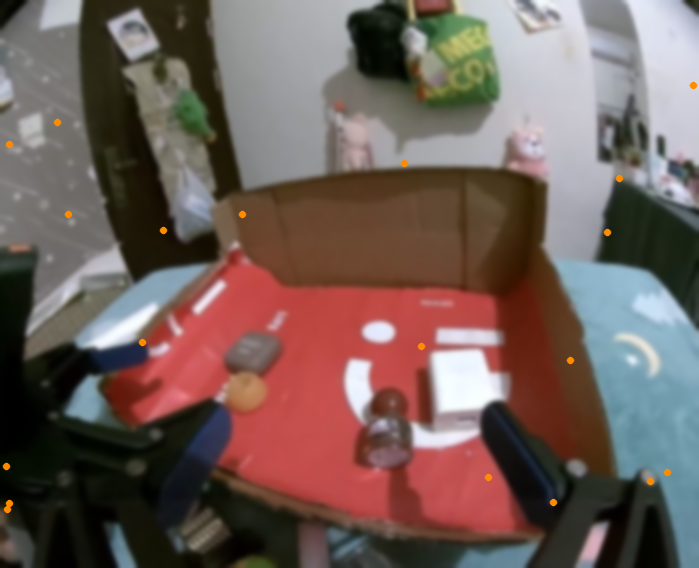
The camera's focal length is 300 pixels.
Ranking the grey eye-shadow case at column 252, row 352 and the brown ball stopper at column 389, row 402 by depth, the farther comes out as the grey eye-shadow case.
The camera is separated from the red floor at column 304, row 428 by 8 inches.
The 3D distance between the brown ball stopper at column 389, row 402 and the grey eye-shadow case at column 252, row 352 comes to 6 inches.
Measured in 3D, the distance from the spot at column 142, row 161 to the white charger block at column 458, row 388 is 52 inches.
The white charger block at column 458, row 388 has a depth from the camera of 7 inches.
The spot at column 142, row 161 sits 38 inches from the camera.
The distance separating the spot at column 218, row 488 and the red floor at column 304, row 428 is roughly 3 inches.
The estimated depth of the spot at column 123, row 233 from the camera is 36 inches.
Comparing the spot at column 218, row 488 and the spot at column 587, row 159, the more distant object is the spot at column 587, row 159.
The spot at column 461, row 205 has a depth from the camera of 11 inches.
